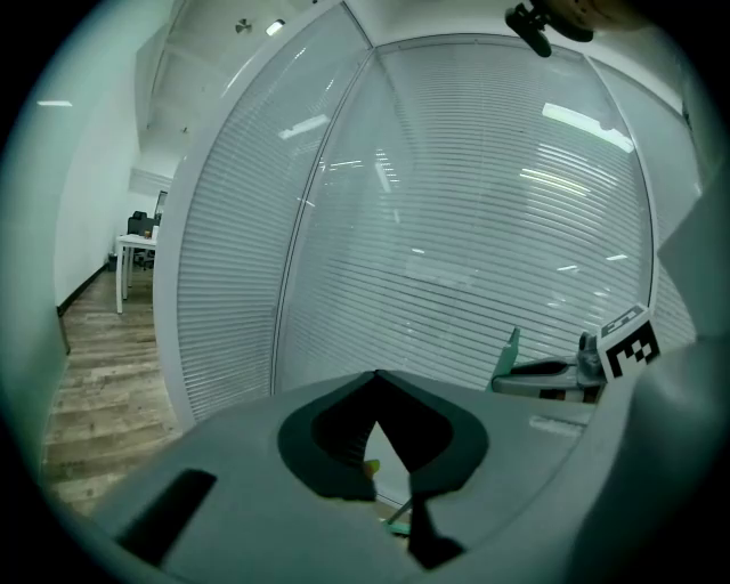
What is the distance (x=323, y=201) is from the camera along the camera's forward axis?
633 mm

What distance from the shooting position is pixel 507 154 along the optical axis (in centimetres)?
34.4

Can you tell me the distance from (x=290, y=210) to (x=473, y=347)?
0.798 meters

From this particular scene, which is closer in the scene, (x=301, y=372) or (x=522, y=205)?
(x=522, y=205)

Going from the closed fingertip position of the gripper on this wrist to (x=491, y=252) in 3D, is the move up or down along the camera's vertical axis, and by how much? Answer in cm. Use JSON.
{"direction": "up", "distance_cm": 14.7}

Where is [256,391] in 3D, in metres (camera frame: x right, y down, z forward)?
(-0.547, 0.493, 0.661)

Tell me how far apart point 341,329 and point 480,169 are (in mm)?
669

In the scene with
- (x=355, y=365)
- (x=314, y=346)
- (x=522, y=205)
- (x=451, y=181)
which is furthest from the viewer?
(x=314, y=346)

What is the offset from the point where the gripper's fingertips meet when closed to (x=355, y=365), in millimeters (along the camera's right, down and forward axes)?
(-60, 209, 448)

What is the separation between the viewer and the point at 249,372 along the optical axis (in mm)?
620

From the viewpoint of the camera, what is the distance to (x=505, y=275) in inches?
14.53

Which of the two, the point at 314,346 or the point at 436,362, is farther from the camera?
the point at 314,346

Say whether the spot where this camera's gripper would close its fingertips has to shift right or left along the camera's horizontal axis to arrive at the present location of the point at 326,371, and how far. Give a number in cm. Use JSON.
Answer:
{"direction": "left", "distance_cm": 17.5}

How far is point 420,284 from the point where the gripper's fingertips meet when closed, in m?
0.389

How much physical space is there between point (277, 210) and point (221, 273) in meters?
0.306

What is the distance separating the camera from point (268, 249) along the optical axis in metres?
0.596

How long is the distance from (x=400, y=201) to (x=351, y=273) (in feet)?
0.917

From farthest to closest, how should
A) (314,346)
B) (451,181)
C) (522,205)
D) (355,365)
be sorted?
(314,346), (355,365), (451,181), (522,205)

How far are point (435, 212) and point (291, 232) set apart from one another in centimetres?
56.1

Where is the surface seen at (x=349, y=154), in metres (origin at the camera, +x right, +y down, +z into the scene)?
(-0.084, -0.540, 0.585)

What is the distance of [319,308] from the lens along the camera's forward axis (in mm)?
627

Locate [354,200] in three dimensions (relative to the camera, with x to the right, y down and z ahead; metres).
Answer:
(-0.059, -0.317, 0.572)

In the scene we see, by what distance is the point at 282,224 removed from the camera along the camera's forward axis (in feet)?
2.026

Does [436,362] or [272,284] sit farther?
[272,284]

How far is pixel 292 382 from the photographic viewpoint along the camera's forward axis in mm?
688

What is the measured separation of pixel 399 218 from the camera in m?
0.498

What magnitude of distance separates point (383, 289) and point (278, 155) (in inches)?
24.31
